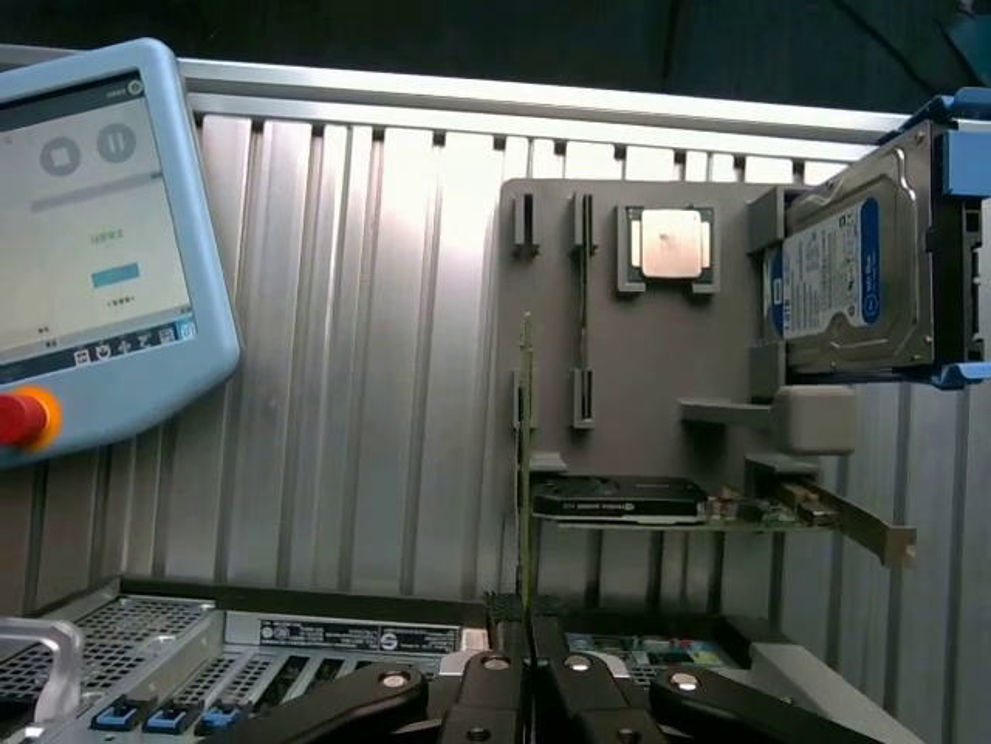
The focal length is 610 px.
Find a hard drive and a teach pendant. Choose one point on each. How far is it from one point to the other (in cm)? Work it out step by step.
Hard drive: pixel (844, 270), depth: about 29.6 cm
Teach pendant: pixel (93, 233), depth: about 35.7 cm
Difference across the image: about 41.0 cm
Depth difference = 35.7 - 29.6 = 6.1 cm
Total distance = sqrt(difference across the image^2 + depth difference^2) = sqrt(41.0^2 + 6.1^2) = 41.5 cm
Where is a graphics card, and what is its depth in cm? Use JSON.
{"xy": [620, 498], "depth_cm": 31.2}
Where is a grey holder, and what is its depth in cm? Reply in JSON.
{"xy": [651, 355], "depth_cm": 38.6}
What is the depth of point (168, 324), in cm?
35.4
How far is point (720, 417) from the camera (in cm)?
32.5
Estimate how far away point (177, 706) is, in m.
0.254
